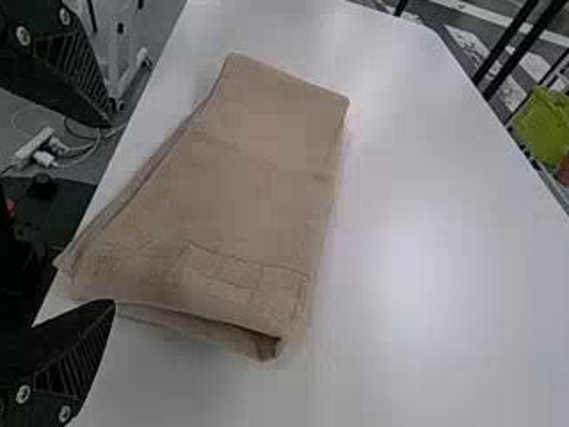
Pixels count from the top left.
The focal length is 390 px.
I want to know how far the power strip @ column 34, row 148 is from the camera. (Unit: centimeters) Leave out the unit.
136.0
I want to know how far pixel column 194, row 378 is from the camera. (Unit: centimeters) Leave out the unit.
25.9
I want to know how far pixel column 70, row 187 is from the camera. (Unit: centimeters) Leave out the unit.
89.8
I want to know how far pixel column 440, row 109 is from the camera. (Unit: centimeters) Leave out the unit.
68.7
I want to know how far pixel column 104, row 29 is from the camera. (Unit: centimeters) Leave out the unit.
210.1
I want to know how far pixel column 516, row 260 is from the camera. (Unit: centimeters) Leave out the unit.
46.2
